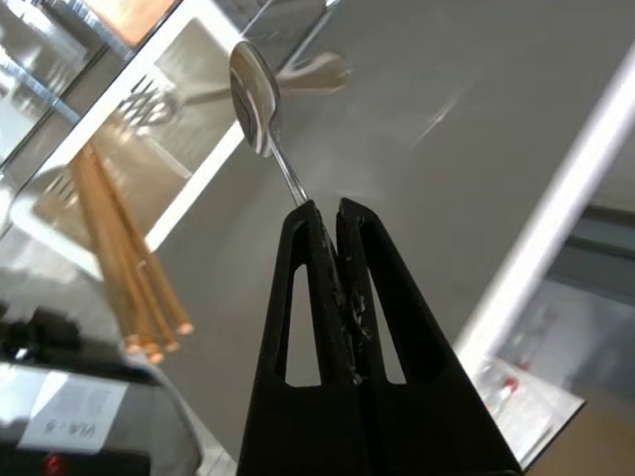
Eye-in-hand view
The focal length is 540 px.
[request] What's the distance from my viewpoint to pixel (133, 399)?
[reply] 67.1 centimetres
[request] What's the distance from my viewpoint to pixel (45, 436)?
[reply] 61.4 centimetres
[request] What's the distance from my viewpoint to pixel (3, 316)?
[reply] 78.5 centimetres
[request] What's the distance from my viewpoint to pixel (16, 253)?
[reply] 80.6 centimetres
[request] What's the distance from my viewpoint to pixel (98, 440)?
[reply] 65.5 centimetres
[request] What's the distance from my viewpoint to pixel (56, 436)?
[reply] 62.2 centimetres
